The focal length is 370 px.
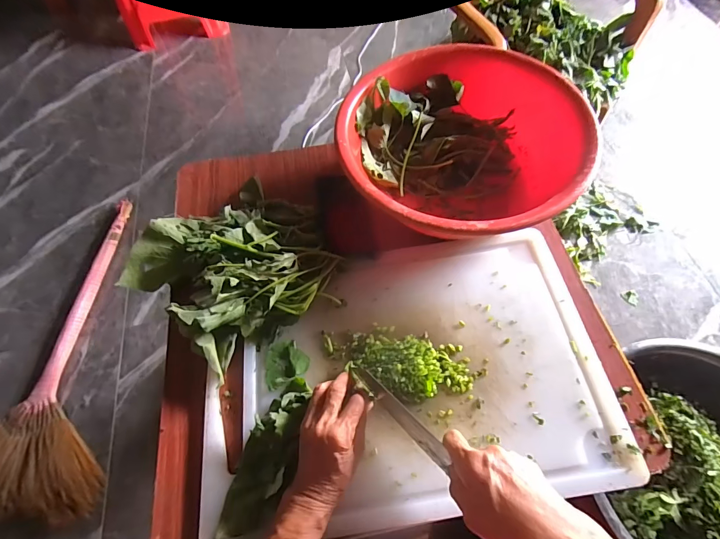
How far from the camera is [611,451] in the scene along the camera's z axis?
16.15 inches

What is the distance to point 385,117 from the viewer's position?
58.8 cm

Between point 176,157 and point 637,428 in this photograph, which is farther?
point 176,157

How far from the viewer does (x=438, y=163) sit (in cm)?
58.5

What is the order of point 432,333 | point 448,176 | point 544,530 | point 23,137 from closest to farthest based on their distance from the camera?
point 544,530
point 432,333
point 448,176
point 23,137

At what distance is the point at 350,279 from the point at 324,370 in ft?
0.427

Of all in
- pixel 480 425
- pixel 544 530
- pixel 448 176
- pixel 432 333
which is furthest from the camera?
pixel 448 176

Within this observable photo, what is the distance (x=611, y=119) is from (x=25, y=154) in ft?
6.427

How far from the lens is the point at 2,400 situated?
2.720 feet

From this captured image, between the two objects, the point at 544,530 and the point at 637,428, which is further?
the point at 637,428

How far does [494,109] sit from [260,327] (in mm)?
509

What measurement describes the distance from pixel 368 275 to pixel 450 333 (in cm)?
13.5

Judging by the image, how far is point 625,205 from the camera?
3.717 ft

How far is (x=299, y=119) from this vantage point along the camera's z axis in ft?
4.337

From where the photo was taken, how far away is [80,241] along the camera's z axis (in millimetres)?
1035

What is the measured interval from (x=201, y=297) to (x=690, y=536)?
2.268 ft

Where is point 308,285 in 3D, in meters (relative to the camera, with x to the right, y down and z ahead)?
(-0.067, 0.021, 0.484)

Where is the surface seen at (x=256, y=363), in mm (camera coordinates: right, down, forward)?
(-131, 119, 472)

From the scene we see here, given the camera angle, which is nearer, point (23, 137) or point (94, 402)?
point (94, 402)

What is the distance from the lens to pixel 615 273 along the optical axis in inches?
40.60

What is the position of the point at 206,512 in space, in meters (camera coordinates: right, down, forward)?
(-0.162, 0.256, 0.390)

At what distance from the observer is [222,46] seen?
1530mm

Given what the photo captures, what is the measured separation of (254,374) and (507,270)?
366 millimetres
